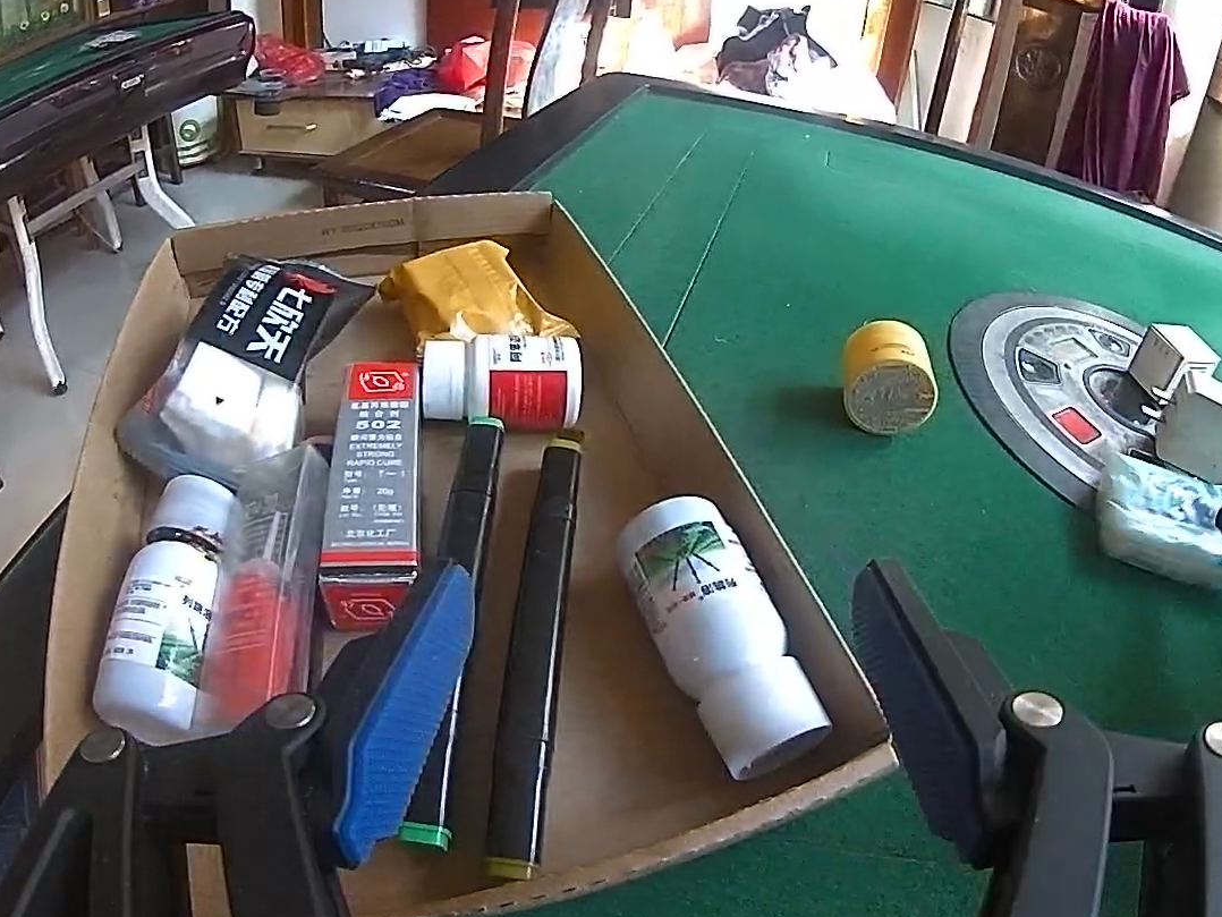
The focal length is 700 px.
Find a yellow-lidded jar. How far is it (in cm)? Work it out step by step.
Location: (890, 388)
Endpoints: (888, 320), (891, 434)
Size in pixels = sqrt((891 - 888)^2 + (434 - 320)^2) = 114 px
Real size ≈ 4.9 cm
Depth = focal length * real size / size in pixels = 700 * 4.9 / 114 = 30.1 cm
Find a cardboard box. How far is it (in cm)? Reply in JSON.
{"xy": [644, 792], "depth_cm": 16.0}
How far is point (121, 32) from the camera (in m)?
1.24
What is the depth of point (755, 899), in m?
0.14
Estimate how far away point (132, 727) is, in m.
0.12
